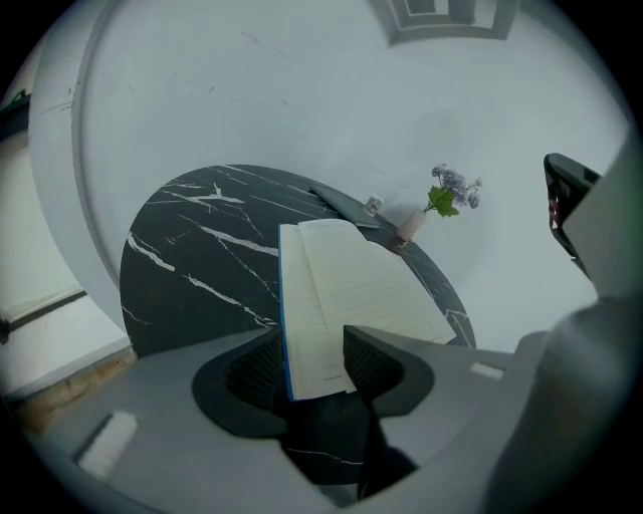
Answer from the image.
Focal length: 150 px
<question>Report the depth value at point (344, 379). Use mm. Reply in plain English.</question>
<answer>Along the camera's viewing axis, point (344, 379) is 106 mm out.</answer>
<question>how far point (429, 242) from point (350, 164)
Use mm. Reply in plain English.</question>
<answer>The segment joining point (429, 242) and point (350, 164) has a length of 536 mm.</answer>
<question>Depth to point (362, 124), please. Use mm. Reply in plain English.</question>
<answer>The range from the camera to point (362, 124) is 599 mm.</answer>
<question>Quick one: depth of point (350, 164)? Use mm. Reply in plain English.</question>
<answer>The camera sees point (350, 164) at a depth of 696 mm.</answer>
<question>How far is point (429, 242) from where the picture was taken? Use mm. Reply in plain English.</question>
<answer>The distance from the camera to point (429, 242) is 582 mm.</answer>
<question>Is point (385, 193) out past 400 mm from the camera? True or false?</question>
<answer>true</answer>
